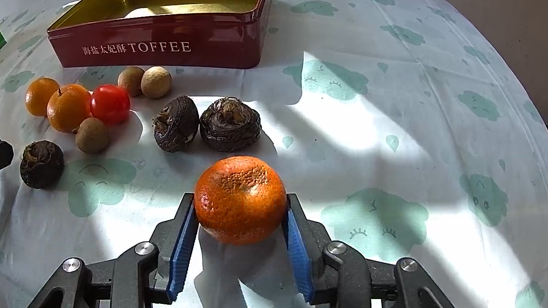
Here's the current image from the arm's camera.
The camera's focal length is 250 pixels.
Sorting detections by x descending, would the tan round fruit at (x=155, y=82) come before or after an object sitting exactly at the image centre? After.
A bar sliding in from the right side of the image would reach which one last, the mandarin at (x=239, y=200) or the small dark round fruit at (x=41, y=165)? The small dark round fruit.
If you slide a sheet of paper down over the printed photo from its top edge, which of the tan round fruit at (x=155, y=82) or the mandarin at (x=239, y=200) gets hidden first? The tan round fruit.
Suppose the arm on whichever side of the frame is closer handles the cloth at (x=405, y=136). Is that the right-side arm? Yes.
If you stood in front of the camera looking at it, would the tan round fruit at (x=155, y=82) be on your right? Yes.
